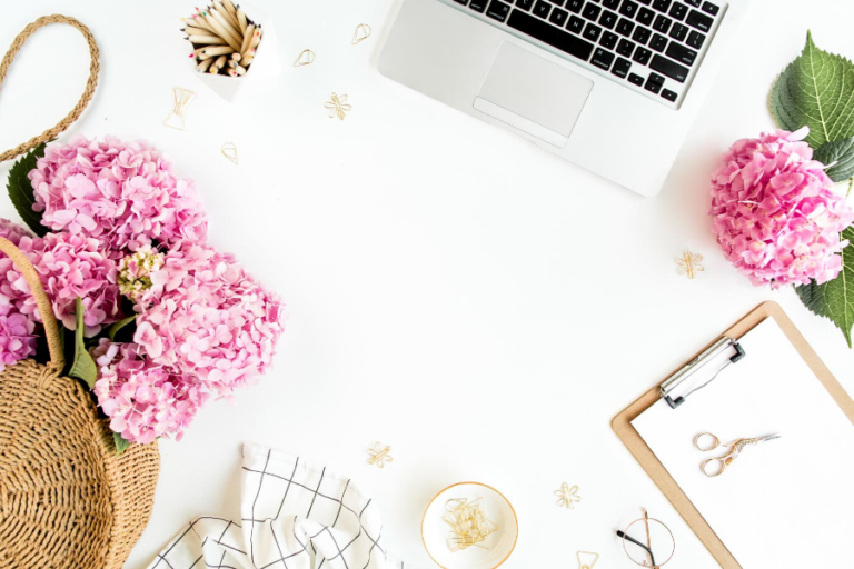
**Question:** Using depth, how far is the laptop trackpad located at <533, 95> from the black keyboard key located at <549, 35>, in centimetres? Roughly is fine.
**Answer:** roughly 6 cm

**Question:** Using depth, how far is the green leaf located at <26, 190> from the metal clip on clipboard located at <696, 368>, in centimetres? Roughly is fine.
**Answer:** roughly 71 cm

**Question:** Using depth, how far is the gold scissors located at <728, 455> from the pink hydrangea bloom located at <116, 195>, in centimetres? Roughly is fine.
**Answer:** roughly 68 cm

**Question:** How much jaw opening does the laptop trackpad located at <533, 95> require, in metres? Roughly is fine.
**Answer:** roughly 0.10 m

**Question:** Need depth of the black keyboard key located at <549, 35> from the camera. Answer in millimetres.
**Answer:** roughly 703 mm

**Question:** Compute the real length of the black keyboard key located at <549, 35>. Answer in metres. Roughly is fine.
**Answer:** roughly 0.09 m

